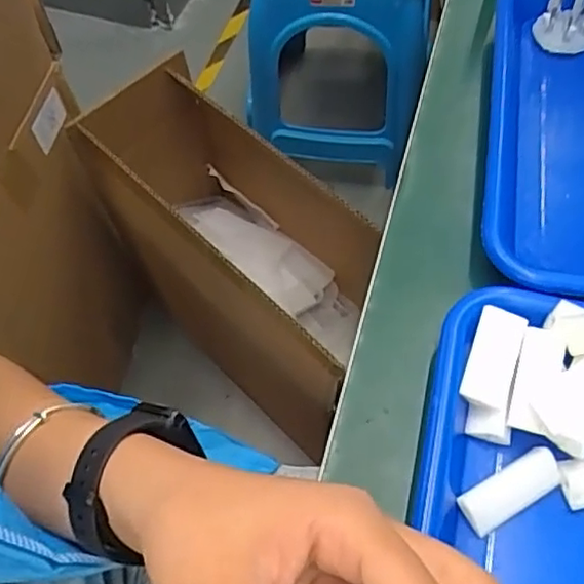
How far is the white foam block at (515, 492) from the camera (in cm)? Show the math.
Edge pixels: (466, 520), (556, 460)
Physical size ≈ 4.8 cm
Apparent size = √((556 - 466)² + (520 - 460)²) = 108 px
Focal length ≈ 640 px
Depth = focal length · physical size / apparent size = 640 · 4.8 / 108 = 28.4 cm
